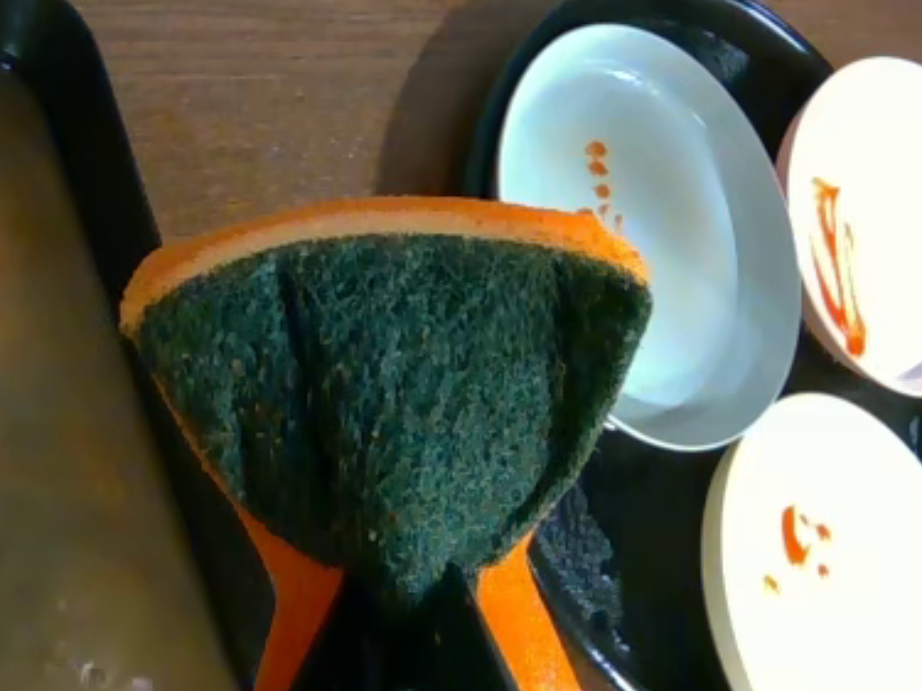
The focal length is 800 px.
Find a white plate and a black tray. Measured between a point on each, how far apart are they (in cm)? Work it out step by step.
White plate: pixel (630, 138), depth ≈ 36.7 cm
Black tray: pixel (613, 554), depth ≈ 31.7 cm
Offset across the image ≈ 17.8 cm
Depth offset = 36.7 - 31.7 = 5.0 cm
Distance = sqrt(offset across the image^2 + depth offset^2) = sqrt(17.8^2 + 5.0^2) = 18.5 cm
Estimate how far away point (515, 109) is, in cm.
31.3
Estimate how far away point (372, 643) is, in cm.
7.5
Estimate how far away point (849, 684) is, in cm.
35.3
